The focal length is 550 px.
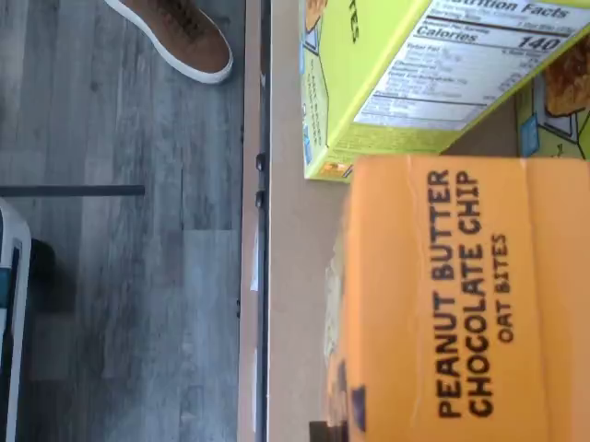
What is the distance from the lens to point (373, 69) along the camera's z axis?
165mm

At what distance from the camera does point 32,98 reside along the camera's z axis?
1.01m

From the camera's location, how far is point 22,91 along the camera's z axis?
1009 mm

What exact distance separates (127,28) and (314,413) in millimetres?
1001

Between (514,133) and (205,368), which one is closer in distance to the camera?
(514,133)

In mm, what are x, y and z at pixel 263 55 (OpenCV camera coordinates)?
(-22, -99, 315)

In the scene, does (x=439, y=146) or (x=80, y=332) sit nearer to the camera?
(x=439, y=146)

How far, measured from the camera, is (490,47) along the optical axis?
0.15 metres

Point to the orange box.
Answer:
(442, 295)

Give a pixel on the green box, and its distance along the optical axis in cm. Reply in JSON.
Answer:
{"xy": [406, 75], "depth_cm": 16.5}

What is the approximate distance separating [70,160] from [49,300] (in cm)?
24.8

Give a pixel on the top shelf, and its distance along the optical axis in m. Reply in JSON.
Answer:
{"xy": [290, 277], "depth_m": 0.255}

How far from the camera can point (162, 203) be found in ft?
3.25

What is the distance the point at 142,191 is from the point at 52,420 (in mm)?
401

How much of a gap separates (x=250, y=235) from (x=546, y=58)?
0.79 meters

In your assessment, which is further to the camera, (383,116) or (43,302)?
(43,302)

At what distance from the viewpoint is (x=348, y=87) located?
190mm

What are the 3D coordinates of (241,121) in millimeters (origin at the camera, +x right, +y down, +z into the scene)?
(-115, -208, 1048)

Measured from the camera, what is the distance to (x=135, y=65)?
1046 millimetres

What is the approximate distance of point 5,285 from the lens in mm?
594
